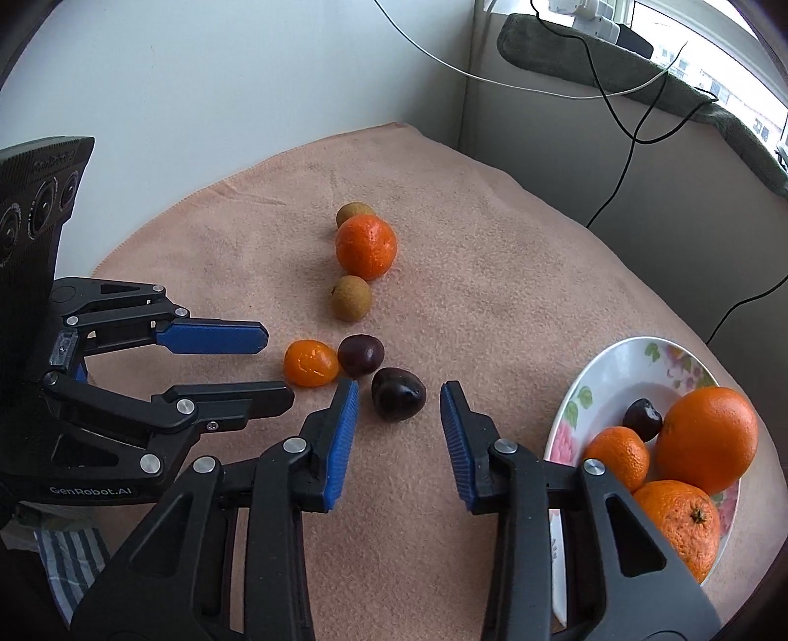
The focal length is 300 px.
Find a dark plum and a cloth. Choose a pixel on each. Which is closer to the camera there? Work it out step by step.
Dark plum: at (398, 390), depth: about 13.4 cm
Cloth: at (499, 295), depth: about 19.0 cm
Comparison: 13.4 < 19.0
Closer to the camera: dark plum
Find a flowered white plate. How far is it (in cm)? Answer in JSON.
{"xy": [649, 368], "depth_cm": 13.3}
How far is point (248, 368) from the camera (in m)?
0.156
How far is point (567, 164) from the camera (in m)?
0.324
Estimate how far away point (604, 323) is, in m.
0.178
